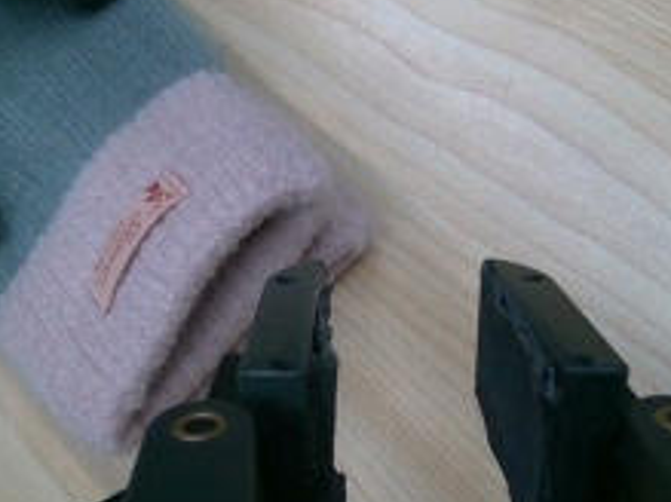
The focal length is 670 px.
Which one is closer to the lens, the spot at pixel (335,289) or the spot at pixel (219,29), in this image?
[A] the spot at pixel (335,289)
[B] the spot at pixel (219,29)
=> A
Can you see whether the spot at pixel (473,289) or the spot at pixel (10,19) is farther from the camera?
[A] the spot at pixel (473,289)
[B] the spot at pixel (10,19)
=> B
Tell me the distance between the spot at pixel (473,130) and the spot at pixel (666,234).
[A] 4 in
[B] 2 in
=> B
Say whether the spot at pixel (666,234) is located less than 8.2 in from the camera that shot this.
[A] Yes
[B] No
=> A
